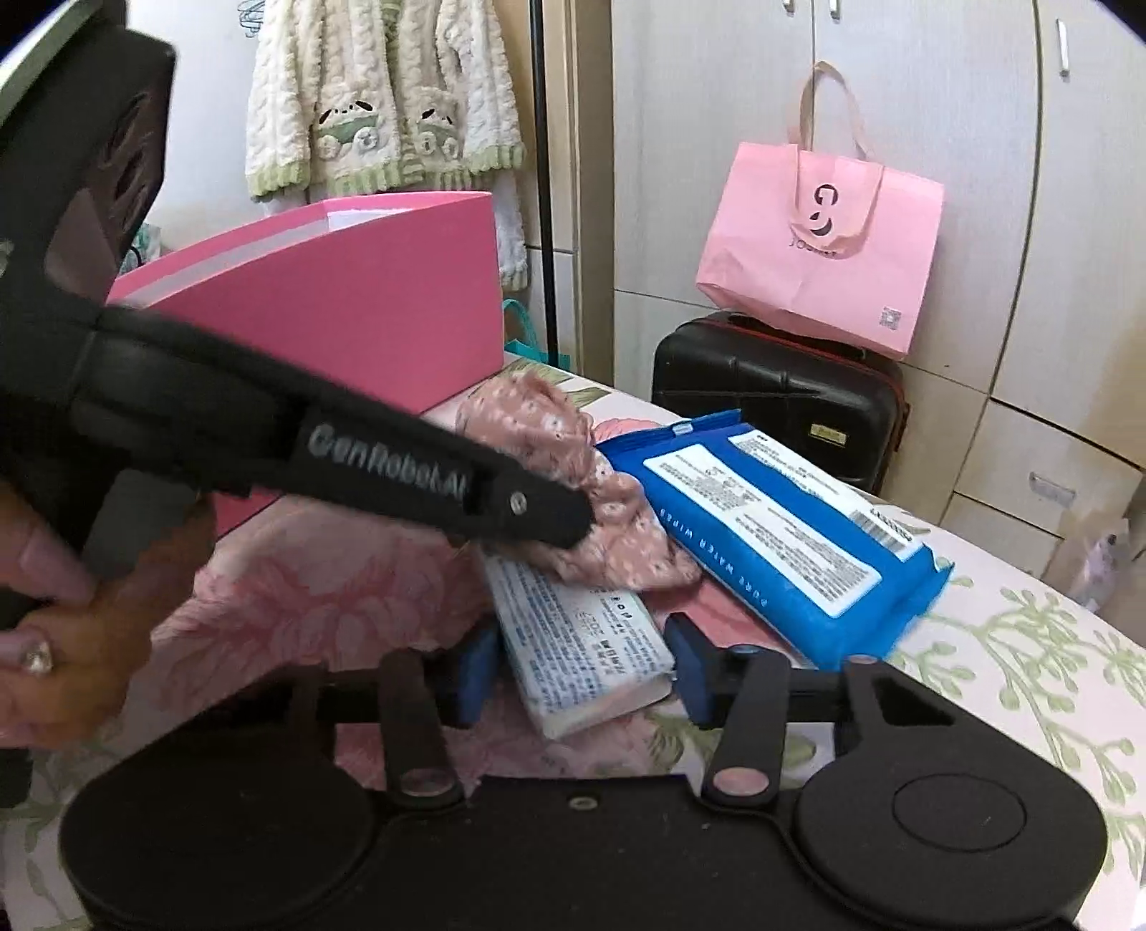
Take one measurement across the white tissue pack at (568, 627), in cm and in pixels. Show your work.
Real size ≈ 3.6 cm
Edges: (506, 650), (641, 602)
Size in the image = sqrt((641 - 506)^2 + (650 - 602)^2) = 143 px
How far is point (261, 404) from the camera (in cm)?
6.0
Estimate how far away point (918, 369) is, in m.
0.70
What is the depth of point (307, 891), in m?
0.04
